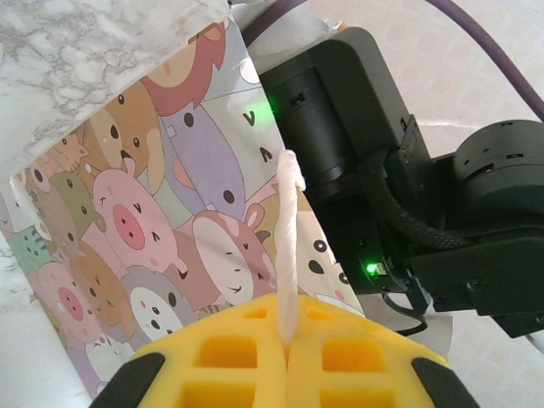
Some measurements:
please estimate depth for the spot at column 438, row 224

16 cm

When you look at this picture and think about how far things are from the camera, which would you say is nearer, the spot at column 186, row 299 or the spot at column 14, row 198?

the spot at column 186, row 299

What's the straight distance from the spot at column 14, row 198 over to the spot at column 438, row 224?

27 cm

